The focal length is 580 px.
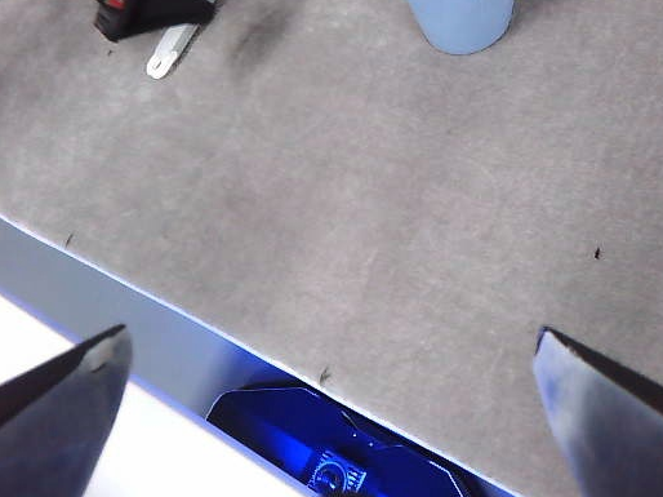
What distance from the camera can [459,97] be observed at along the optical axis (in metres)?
0.357

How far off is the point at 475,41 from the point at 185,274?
23.5 centimetres

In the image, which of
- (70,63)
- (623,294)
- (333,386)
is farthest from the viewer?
(70,63)

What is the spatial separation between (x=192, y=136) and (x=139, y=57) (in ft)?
0.310

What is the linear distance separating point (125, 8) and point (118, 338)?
30.3cm

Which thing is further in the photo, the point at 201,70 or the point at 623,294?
the point at 201,70

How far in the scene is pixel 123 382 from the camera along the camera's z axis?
0.407 ft

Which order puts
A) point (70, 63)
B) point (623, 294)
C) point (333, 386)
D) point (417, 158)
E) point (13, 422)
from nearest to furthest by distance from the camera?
point (13, 422) < point (623, 294) < point (333, 386) < point (417, 158) < point (70, 63)

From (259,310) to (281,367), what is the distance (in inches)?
1.48

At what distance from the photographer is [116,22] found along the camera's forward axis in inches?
14.32

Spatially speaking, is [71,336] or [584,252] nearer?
[584,252]

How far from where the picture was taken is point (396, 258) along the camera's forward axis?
342 millimetres

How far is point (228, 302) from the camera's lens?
0.368 meters

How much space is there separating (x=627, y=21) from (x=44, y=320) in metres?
0.426

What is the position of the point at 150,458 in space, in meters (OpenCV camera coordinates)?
(-0.109, 0.126, 0.357)

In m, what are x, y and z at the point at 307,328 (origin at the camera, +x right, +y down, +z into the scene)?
(-0.014, 0.047, 0.347)

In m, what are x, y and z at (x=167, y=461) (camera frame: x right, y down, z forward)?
(-0.098, 0.127, 0.354)

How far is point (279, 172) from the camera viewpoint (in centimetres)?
38.4

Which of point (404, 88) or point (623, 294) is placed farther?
point (404, 88)

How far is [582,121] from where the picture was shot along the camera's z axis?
1.078ft

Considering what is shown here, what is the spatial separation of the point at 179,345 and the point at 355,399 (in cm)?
101.9

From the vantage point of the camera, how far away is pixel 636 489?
0.323 ft

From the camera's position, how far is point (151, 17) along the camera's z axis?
1.240ft
